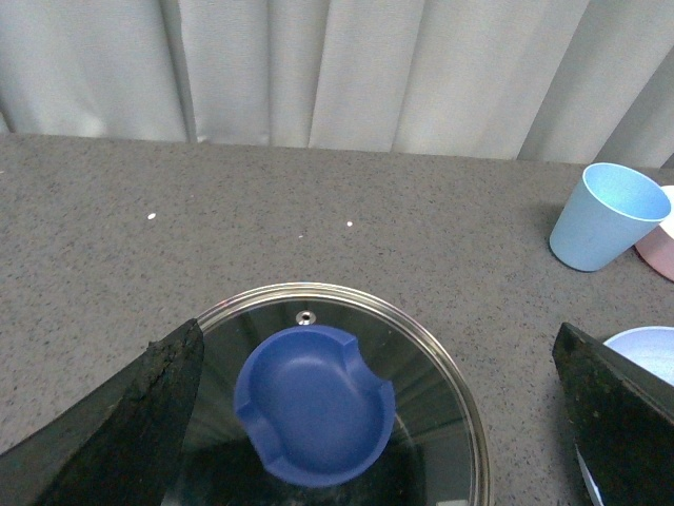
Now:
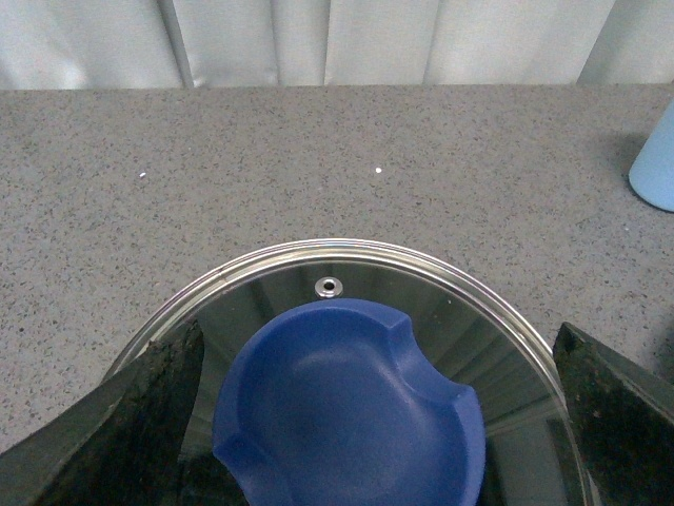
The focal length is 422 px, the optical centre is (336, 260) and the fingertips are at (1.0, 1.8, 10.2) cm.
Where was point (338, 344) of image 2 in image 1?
[311, 353]
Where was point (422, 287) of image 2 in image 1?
[374, 321]
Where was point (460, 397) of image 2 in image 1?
[383, 387]
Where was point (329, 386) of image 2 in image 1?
[304, 378]
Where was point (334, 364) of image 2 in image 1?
[308, 365]
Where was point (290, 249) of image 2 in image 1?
[277, 289]
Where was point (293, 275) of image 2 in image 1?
[277, 308]
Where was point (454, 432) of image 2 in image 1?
[377, 408]
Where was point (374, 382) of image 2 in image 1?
[331, 376]
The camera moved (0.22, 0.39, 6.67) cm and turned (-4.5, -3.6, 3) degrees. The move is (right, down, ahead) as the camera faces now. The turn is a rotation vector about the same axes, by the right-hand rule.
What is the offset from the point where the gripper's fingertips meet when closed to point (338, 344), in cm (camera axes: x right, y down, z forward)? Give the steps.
In image 1: (311, 353)
Lens distortion: small
Without the rotation = (311, 353) rotated by (4.5, 3.6, -3) degrees = (342, 319)
Disparity in y = 319 − 344 = -25 px
Pixels from centre = 319 − 260 = 59 px
Depth = (focal length × move down − pixels from centre × move ahead) / disparity = (422 × 0.39 − 59 × 6.67) / (-25) = (164.58 − 393.53) / (-25) = -228.95 / (-25) = 9.2 cm
Right of the camera = (x − centre x) × depth / focal length = (338 − 336) × 9.2 / 422 = 0.0 cm
Down from the camera = (y − centre y) × depth / focal length = (344 − 260) × 9.2 / 422 = 1.8 cm
Offset = (right, down, depth) − fingertips = (0.0, 1.8, 9.2) − (1.0, 1.8, 10.2) = (-1.0, 0.0, -1.0) cm
Between the fingers? yes
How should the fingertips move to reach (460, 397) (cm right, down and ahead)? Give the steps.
In image 1: (383, 387)
Lens distortion: small
Without the rotation = (383, 387) rotated by (4.5, 3.6, -3) degrees = (415, 349)
Disparity in y = 349 − 397 = -48 px
Pixels from centre = 349 − 260 = 89 px
Depth = (focal length × move down − pixels from centre × move ahead) / disparity = (422 × 0.39 − 89 × 6.67) / (-48) = (164.58 − 593.63) / (-48) = -429.05 / (-48) = 8.9 cm
Right of the camera = (x − centre x) × depth / focal length = (460 − 336) × 8.9 / 422 = 2.6 cm
Down from the camera = (y − centre y) × depth / focal length = (397 − 260) × 8.9 / 422 = 2.9 cm
Offset = (right, down, depth) − fingertips = (2.6, 2.9, 8.9) − (1.0, 1.8, 10.2) = (1.6, 1.1, -1.3) cm
Between the fingers? yes
